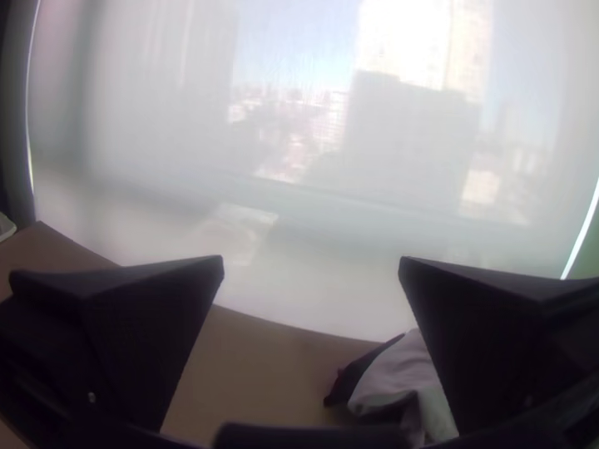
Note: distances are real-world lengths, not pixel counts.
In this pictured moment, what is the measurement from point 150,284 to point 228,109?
20.21 inches

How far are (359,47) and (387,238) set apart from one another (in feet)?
1.179

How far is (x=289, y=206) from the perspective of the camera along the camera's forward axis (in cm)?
55.6

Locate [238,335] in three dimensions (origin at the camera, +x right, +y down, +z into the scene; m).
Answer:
(-0.111, 0.202, 0.482)

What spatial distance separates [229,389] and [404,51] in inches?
24.46

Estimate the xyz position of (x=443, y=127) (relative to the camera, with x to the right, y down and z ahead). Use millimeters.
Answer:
(255, -166, 437)

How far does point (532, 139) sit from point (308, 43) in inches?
18.46

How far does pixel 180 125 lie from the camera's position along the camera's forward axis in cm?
54.2

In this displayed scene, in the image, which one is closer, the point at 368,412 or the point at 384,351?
the point at 368,412

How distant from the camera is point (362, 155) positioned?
1.606ft

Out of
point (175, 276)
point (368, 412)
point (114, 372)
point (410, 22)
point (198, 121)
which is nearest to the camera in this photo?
point (114, 372)

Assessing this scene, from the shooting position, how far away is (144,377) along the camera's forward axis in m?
0.059

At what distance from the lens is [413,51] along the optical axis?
398 mm

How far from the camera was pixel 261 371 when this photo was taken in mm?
419

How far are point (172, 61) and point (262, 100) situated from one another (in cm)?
23.5

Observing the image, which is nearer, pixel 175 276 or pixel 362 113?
pixel 175 276

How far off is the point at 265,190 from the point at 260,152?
7.6 cm

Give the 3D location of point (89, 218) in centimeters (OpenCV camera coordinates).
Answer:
(-66.1, 0.3, 72.3)

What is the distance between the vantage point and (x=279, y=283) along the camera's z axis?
2.064ft

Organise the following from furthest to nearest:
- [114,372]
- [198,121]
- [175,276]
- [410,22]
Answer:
[198,121]
[410,22]
[175,276]
[114,372]

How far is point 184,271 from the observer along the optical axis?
0.079m

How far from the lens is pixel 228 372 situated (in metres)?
0.406

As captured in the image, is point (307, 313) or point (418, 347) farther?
point (307, 313)
